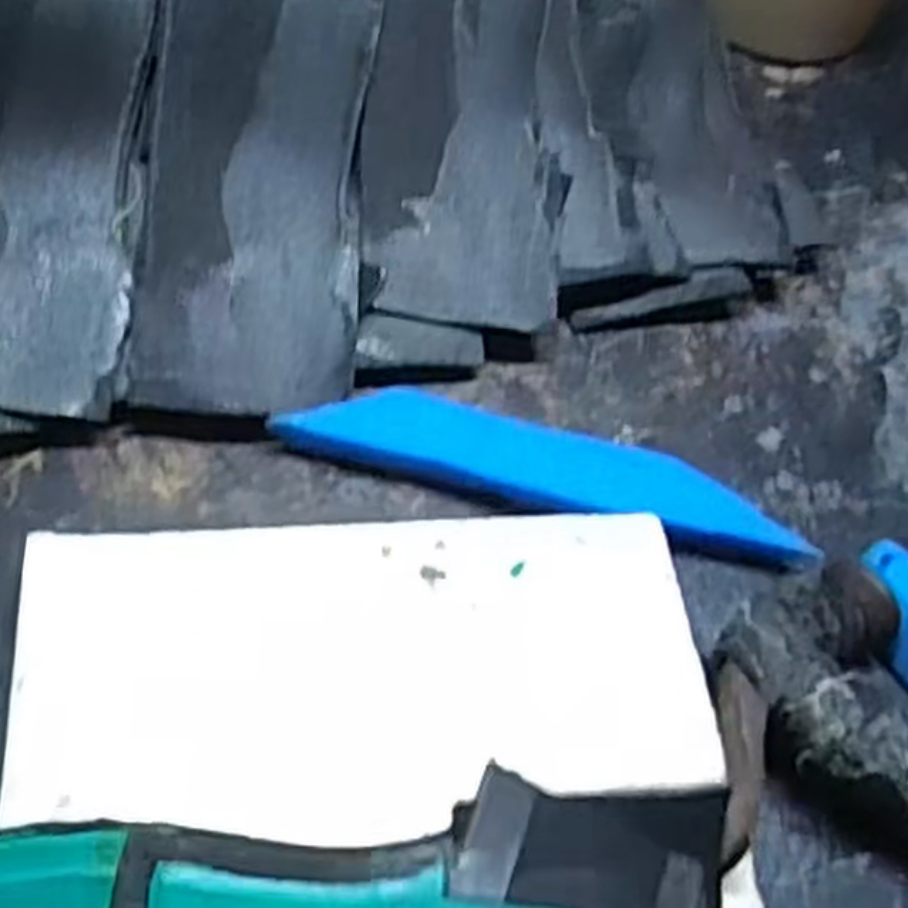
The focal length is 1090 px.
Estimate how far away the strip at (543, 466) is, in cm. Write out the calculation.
Opposite edges: (274, 417), (818, 557)
True size ≈ 21.4 cm
Size in pixels = sqrt((818 - 274)^2 + (557 - 417)^2) = 562 px
Distance from the camera = focal length * true size / size in pixels = 1090 * 21.4 / 562 = 41.5 cm
